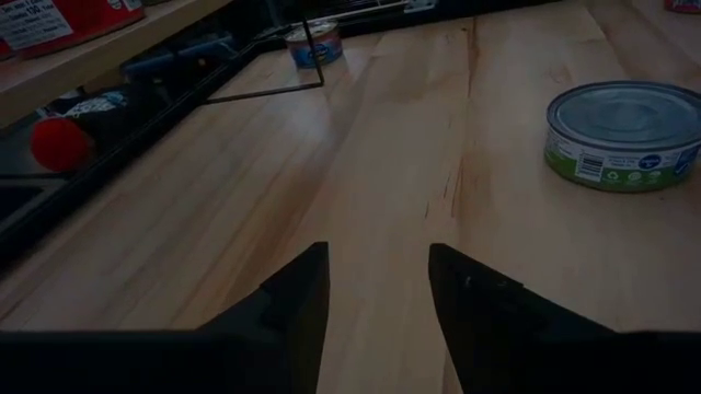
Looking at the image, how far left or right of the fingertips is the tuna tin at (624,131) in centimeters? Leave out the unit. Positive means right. 14.9
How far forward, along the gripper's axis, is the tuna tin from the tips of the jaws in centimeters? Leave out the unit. 11.1
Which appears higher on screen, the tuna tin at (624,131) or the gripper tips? the tuna tin at (624,131)
